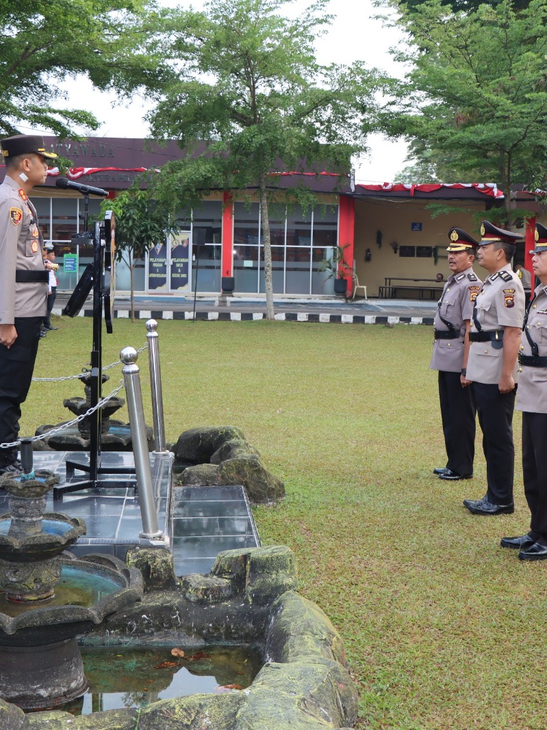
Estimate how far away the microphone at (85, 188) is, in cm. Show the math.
Edges: (55, 181), (109, 195)
Physical span across the view ≈ 32.8 cm
Apparent span = √((109 − 55)² + (195 − 181)²) = 56 px
Focal length ≈ 890 px
Depth = focal length × physical span ÷ apparent span = 890 × 32.8 ÷ 56 = 521.3 cm
